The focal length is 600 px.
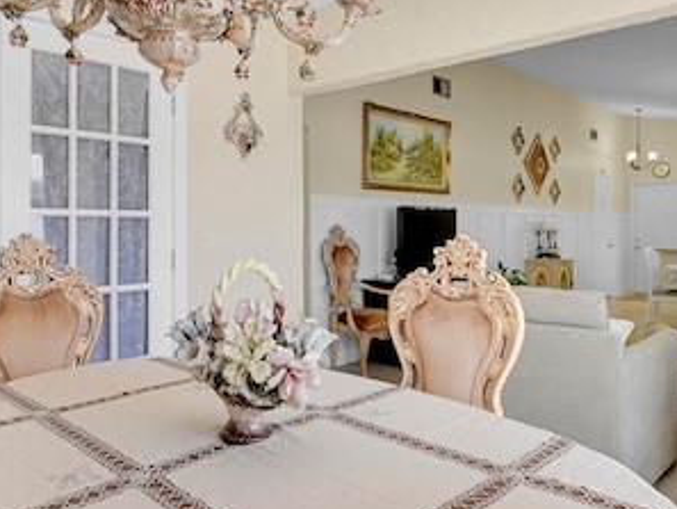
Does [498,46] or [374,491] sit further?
[498,46]

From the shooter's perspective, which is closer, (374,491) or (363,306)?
(374,491)

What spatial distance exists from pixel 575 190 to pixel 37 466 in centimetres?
798

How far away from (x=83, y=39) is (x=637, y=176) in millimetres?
9071

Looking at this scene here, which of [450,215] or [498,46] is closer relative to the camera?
[498,46]

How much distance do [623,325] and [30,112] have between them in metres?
2.81

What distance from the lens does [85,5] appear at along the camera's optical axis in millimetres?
1406

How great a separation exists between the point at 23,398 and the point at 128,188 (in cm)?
143

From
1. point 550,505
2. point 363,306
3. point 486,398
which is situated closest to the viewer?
point 550,505

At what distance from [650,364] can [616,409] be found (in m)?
0.36

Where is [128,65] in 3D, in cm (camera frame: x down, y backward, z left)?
(-92, -281, 101)

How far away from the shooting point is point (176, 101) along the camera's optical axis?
9.70 ft

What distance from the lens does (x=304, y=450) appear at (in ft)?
4.28

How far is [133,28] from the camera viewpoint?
1369 mm

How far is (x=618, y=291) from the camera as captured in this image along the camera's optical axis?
927 cm

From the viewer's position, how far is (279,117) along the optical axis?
11.3 ft

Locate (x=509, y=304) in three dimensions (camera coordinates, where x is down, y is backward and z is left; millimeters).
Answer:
(150, -1882, -528)

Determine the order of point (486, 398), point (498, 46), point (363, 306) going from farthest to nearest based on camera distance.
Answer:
point (363, 306), point (498, 46), point (486, 398)

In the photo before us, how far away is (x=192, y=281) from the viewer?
3.08 meters

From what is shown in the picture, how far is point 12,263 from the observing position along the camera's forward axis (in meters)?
2.00

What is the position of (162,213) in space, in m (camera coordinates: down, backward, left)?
(-0.21, -2.96, 0.88)

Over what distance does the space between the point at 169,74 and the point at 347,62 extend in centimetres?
183

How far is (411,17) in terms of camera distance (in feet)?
9.36
